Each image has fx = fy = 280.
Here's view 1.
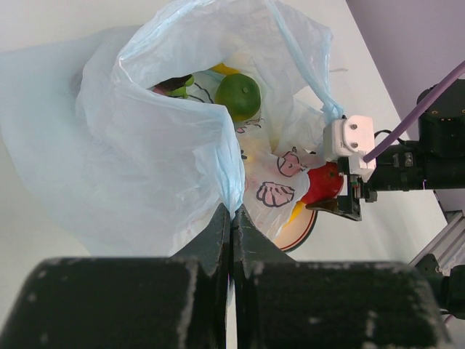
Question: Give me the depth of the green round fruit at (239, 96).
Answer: Approx. 0.43 metres

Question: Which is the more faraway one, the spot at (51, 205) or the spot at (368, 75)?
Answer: The spot at (368, 75)

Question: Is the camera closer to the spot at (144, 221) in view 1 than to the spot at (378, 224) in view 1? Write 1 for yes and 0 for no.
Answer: 1

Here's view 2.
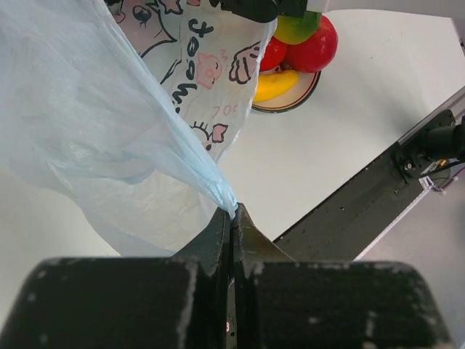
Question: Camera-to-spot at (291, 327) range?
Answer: Approx. 0.03 metres

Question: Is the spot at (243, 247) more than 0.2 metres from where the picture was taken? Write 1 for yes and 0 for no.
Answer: 0

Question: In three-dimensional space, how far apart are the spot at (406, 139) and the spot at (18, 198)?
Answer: Approx. 0.64 metres

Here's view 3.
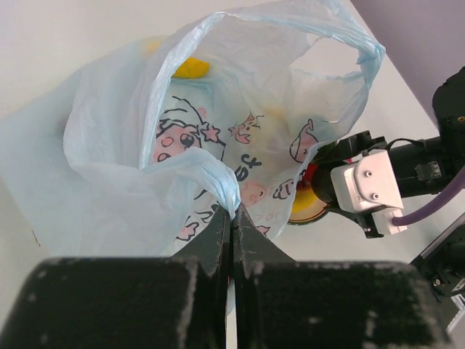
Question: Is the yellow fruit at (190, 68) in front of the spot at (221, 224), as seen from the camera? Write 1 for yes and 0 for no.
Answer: 0

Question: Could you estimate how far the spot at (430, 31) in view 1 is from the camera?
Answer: Approx. 0.66 metres

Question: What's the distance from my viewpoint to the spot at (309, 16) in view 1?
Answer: Approx. 0.64 metres

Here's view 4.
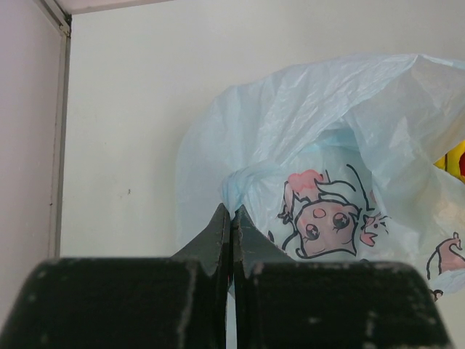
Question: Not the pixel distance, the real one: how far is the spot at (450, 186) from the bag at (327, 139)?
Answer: Approx. 0.15 metres

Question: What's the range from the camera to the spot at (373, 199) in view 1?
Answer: Approx. 0.35 metres

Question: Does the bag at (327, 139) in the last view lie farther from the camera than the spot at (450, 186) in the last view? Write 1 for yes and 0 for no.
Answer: 1

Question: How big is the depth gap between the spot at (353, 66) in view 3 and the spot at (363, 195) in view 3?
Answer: Approx. 0.43 metres

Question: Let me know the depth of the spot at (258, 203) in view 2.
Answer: Approx. 0.43 metres

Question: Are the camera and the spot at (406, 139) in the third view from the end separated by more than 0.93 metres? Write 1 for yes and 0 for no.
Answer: 0

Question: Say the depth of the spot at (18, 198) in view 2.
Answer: Approx. 0.31 metres

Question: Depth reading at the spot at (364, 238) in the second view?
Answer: Approx. 0.50 metres

